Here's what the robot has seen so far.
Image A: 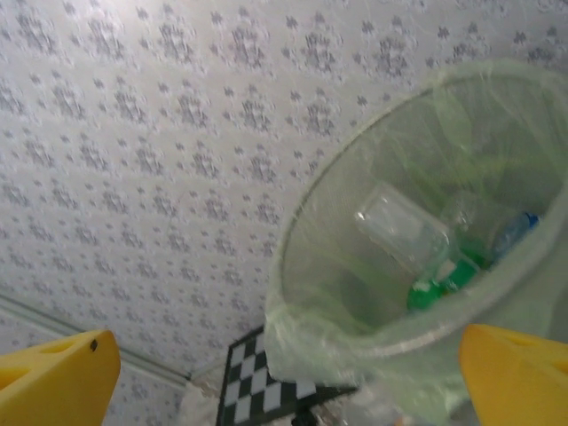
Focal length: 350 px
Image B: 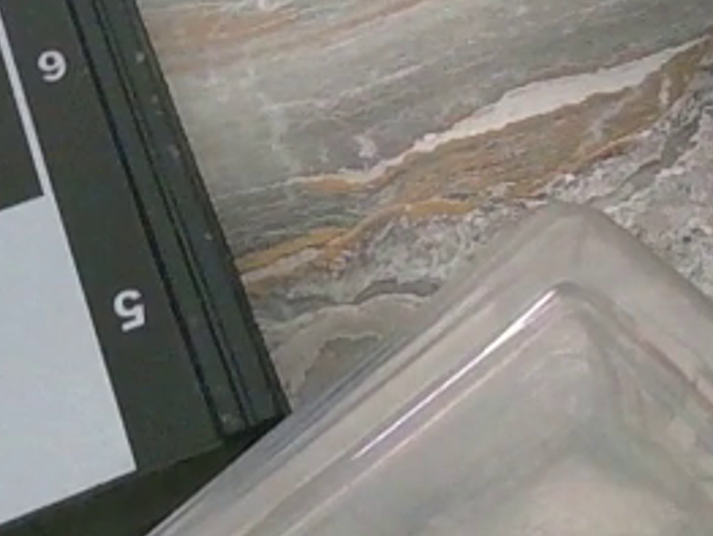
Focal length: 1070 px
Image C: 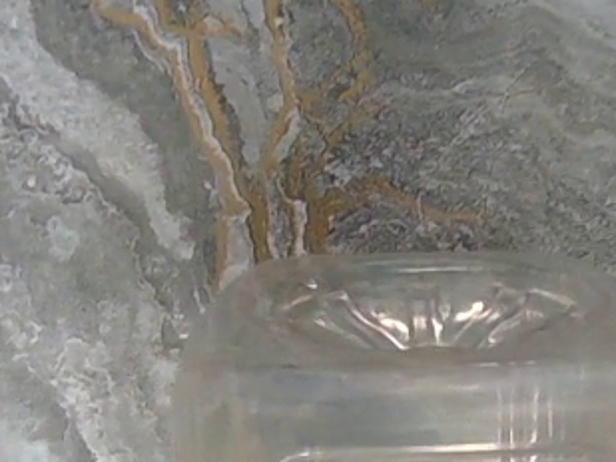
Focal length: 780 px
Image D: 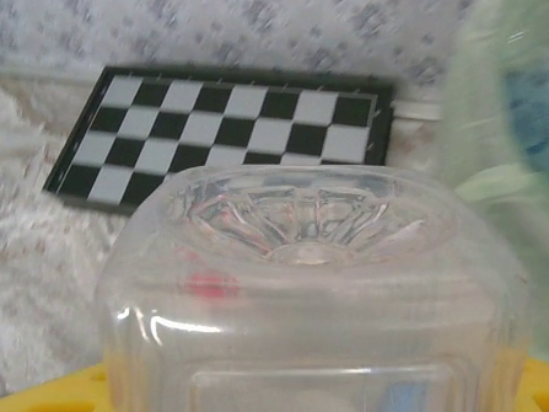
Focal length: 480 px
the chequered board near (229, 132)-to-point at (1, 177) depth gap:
0.100 m.
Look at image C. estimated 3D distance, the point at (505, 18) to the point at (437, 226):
0.037 m.
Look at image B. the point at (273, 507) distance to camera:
0.159 m.
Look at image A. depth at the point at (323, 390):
0.524 m.
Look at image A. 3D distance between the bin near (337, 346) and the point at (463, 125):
0.240 m.
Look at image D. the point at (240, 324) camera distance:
0.061 m.
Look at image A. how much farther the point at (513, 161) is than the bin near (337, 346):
0.102 m.
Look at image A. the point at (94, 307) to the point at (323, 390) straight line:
0.568 m.
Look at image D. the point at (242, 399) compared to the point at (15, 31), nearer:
The point at (242, 399).
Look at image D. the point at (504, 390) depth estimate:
0.069 m.
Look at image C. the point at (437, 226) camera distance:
0.135 m.
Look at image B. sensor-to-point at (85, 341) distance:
0.131 m.
